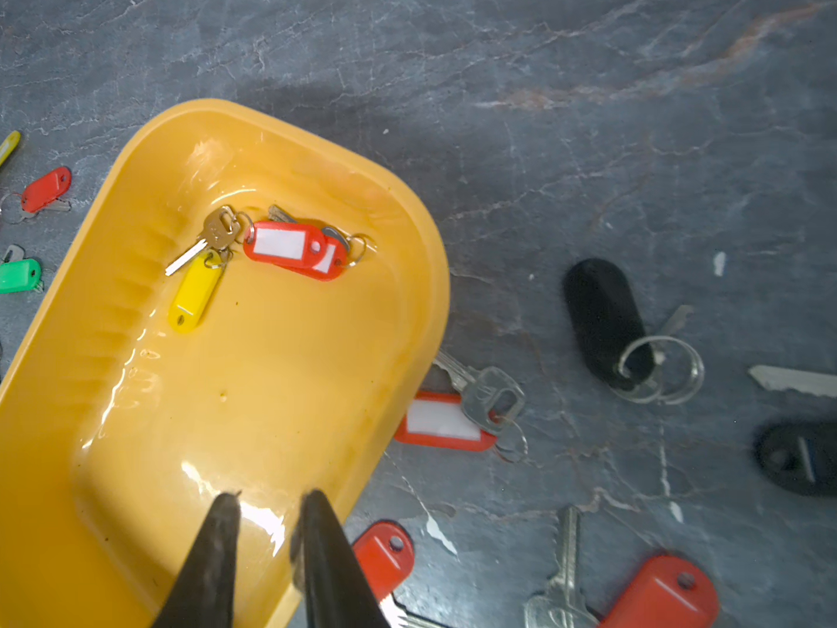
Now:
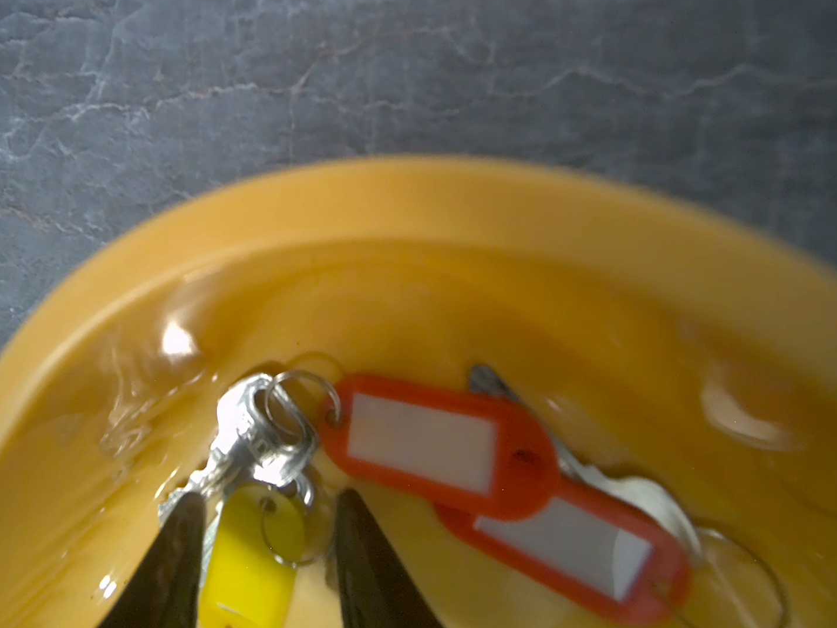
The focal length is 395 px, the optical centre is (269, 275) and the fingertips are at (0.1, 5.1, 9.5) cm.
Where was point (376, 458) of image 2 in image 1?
[262, 252]
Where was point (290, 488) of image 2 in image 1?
[221, 251]
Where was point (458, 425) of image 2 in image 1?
[293, 234]
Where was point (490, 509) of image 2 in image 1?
[300, 264]
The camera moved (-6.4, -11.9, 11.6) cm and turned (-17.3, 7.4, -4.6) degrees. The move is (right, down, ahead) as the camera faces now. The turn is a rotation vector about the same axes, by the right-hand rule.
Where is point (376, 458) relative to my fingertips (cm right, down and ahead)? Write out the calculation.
In image 1: (262, 252)
Lens distortion: small
Without the rotation = (262, 252) rotated by (17.3, -7.4, 4.6) degrees = (215, 123)
Disparity in y = 123 - 458 = -335 px
Pixels from centre = 123 - 275 = -152 px
Depth = (focal length × move down - pixels from centre × move ahead) / disparity = (395 × (-11.9) - (-152) × 11.6) / (-335) = (-4700.5 - (-1763.2)) / (-335) = -2937.3 / (-335) = 8.8 cm
Right of the camera ≈ 2.4 cm
Down from the camera ≈ 3.8 cm
Offset = (right, down, depth) - fingertips = (2.4, 3.8, 8.8) - (0.1, 5.1, 9.5) = (2.3, -1.3, -0.7) cm
Would the fingertips close on that exact spot? maybe
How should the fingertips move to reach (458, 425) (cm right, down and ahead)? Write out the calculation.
In image 1: (293, 234)
Lens distortion: small
Without the rotation = (293, 234) rotated by (17.3, -7.4, 4.6) degrees = (250, 106)
Disparity in y = 106 - 425 = -319 px
Pixels from centre = 106 - 275 = -169 px
Depth = (focal length × move down - pixels from centre × move ahead) / disparity = (395 × (-11.9) - (-169) × 11.6) / (-319) = (-4700.5 - (-1960.4)) / (-319) = -2740.1 / (-319) = 8.6 cm
Right of the camera ≈ 4.1 cm
Down from the camera ≈ 3.0 cm
Offset = (right, down, depth) - fingertips = (4.1, 3.0, 8.6) - (0.1, 5.1, 9.5) = (4.0, -2.1, -0.9) cm
Would the fingertips close on that exact spot? no
